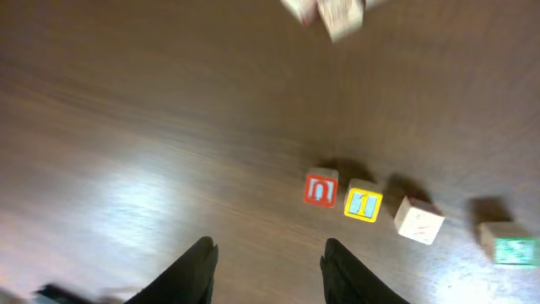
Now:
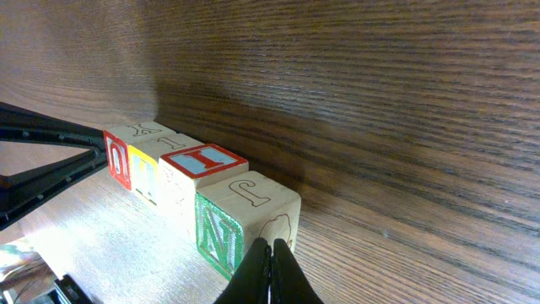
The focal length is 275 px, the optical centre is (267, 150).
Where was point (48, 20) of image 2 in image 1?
[177, 64]
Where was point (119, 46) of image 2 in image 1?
[271, 107]
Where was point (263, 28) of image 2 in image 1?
[389, 131]
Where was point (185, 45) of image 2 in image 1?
[335, 124]
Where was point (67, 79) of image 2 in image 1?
[183, 110]
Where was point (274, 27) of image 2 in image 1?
[394, 132]
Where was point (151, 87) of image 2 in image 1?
[296, 137]
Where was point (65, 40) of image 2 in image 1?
[197, 84]
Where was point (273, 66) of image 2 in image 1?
[389, 147]
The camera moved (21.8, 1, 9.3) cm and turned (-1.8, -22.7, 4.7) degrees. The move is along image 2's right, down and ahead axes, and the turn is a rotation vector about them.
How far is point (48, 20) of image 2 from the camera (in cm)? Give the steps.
In image 1: (177, 64)
Lens distortion: small
Without the rotation = (177, 64) rotated by (1.8, 22.7, -4.7) degrees = (282, 62)
Parallax in x = 282 - 48 = 234 px
Pixels from centre = 282 - 267 = 15 px
Depth = (focal length × move right - pixels from centre × move ahead) / parallax = (275 × 21.8 - 15 × 9.3) / 234 = (5995 - 139.5) / 234 = 5855.5 / 234 = 25.0 cm
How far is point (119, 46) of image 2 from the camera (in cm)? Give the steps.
In image 1: (271, 107)
Lens distortion: small
Without the rotation = (271, 107) rotated by (1.8, 22.7, -4.7) degrees = (383, 89)
Parallax in x = 383 - 119 = 264 px
Pixels from centre = 383 - 267 = 116 px
Depth = (focal length × move right - pixels from centre × move ahead) / parallax = (275 × 21.8 - 116 × 9.3) / 264 = (5995 - 1078.8) / 264 = 4916.2 / 264 = 18.6 cm
